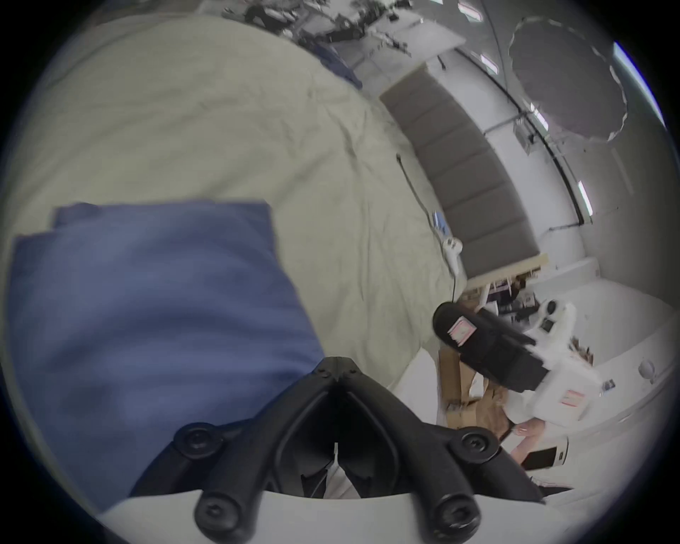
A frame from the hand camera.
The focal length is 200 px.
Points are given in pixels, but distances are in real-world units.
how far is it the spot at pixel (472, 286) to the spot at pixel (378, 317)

71.6cm

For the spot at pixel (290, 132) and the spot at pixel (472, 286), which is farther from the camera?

the spot at pixel (472, 286)

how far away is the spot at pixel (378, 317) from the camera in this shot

25.0cm

